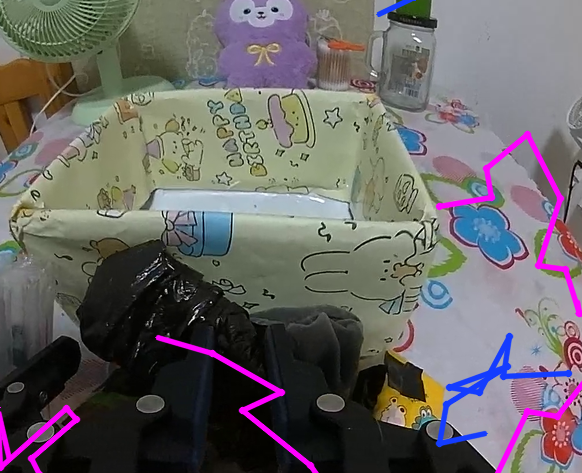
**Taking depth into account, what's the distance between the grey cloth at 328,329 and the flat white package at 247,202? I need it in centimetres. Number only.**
16.3

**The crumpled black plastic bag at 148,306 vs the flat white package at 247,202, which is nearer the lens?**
crumpled black plastic bag

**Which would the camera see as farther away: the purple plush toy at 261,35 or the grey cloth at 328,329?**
purple plush toy

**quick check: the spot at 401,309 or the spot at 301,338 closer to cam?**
spot at 301,338

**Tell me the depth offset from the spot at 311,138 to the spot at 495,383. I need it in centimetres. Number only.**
-7.7

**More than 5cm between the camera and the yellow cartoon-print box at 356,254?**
Yes.

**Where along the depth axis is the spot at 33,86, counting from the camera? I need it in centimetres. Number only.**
51.2

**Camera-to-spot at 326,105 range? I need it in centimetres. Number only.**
24.2

